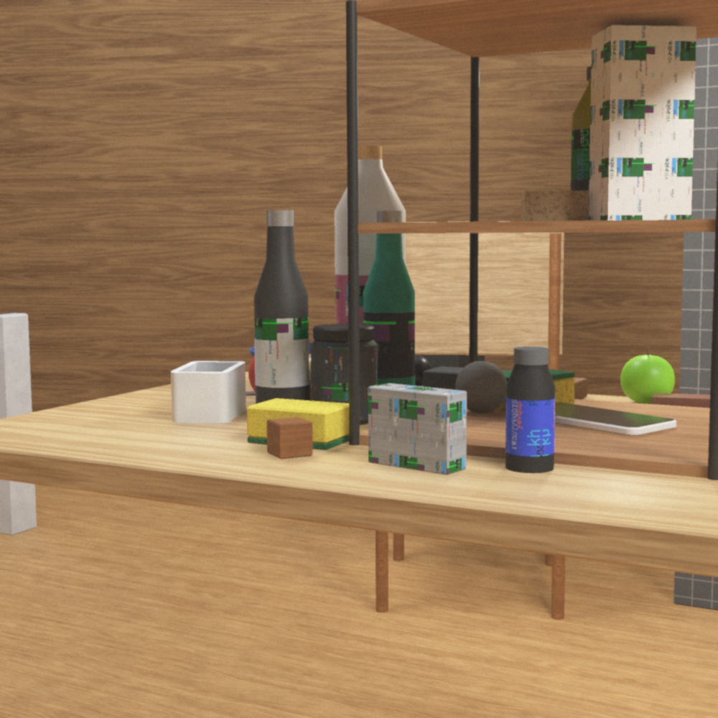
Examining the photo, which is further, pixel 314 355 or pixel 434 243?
pixel 434 243

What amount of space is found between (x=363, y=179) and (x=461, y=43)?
21.1cm

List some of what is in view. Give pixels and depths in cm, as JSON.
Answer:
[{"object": "ball", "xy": [482, 386], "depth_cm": 117.0}, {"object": "bottle", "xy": [281, 317], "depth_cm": 118.6}]

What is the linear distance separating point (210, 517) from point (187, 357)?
94.6 centimetres

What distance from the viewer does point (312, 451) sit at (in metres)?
1.027

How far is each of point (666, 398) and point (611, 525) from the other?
0.502 metres

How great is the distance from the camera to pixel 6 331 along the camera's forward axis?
2976 mm

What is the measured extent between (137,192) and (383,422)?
10.399ft

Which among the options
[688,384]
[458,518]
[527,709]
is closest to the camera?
[458,518]

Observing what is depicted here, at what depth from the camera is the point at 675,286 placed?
376.1 centimetres

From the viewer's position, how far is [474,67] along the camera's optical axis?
51.34 inches

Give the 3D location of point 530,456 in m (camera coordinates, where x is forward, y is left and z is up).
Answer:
(0.948, -0.148, -0.084)

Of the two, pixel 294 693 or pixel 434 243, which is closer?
pixel 294 693

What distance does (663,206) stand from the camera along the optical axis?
108.7 centimetres

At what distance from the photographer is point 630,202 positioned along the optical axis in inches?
42.63

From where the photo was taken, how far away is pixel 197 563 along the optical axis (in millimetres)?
2768

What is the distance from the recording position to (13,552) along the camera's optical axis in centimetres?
287.7

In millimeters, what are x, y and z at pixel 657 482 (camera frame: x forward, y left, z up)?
(911, -247, -102)
